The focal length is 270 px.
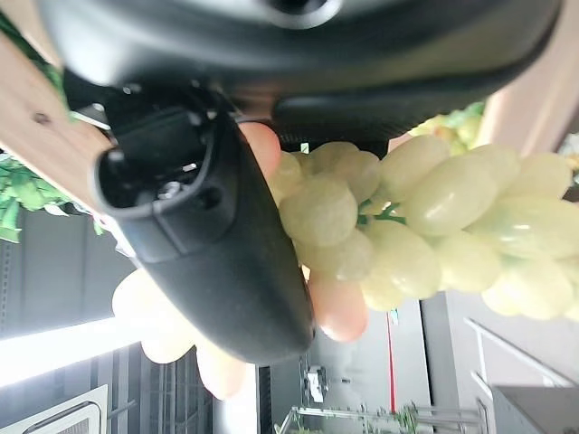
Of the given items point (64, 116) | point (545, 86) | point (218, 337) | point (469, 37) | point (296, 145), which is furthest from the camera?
point (64, 116)

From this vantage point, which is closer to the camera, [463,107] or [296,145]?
[463,107]

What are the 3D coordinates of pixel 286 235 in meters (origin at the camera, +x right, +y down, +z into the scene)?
(-0.001, 0.003, 0.079)

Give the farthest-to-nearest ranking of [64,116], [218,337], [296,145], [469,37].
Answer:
1. [64,116]
2. [296,145]
3. [218,337]
4. [469,37]

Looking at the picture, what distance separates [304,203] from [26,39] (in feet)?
0.792

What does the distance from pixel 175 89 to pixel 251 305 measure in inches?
1.91

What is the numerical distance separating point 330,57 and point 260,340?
6.7 cm

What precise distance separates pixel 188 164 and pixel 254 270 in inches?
1.06

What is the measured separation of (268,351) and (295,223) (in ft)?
0.124

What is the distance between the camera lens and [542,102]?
166 millimetres

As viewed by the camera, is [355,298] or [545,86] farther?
[545,86]

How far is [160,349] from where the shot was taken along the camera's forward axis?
9.4cm

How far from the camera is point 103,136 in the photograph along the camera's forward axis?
0.798 feet

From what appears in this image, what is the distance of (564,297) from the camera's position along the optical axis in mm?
87

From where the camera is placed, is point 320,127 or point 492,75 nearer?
point 492,75

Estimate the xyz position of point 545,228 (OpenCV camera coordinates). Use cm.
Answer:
(8.3, 0.1, 8.7)

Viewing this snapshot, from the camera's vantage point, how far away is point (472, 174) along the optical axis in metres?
0.087

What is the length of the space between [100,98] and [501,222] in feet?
0.384

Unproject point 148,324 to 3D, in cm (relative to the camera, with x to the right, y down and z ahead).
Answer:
(-4.6, 3.3, 8.9)

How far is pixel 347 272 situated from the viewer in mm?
83

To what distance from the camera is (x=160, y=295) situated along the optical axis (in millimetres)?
87

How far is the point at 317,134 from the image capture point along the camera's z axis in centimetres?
8.0

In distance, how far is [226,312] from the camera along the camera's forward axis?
0.065m
